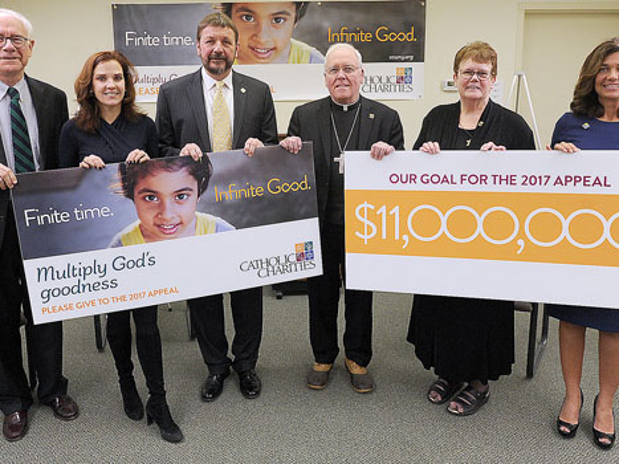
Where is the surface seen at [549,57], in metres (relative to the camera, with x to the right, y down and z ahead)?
(2.29, -1.67, 5.06)

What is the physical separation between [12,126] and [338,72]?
1346mm

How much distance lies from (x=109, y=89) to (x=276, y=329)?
192 cm

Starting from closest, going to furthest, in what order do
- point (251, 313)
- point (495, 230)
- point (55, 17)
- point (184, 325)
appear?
point (495, 230)
point (251, 313)
point (184, 325)
point (55, 17)

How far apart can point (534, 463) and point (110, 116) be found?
7.15 ft

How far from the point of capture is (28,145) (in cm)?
210

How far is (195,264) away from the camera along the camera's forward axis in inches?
85.4

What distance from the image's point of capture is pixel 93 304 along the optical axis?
2.04 meters

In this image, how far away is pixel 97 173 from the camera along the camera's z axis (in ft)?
6.47

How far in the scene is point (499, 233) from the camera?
6.83 feet

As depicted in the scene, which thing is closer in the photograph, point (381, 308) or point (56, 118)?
point (56, 118)

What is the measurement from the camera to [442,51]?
4.91 m

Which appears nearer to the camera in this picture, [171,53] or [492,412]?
[492,412]

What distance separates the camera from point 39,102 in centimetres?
214

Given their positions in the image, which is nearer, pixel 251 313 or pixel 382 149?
pixel 382 149

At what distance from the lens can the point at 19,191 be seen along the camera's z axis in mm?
1896

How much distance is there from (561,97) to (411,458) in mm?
4259

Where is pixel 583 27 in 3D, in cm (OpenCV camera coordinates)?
(257, -192, 497)

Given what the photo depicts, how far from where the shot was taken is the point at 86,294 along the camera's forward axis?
202cm

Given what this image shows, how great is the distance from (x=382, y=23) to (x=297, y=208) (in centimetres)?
317

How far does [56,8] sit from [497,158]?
4405mm

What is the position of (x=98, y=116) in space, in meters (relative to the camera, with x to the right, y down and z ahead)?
(-0.84, -0.46, 2.09)

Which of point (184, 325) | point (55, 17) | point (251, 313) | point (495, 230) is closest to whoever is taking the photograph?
point (495, 230)
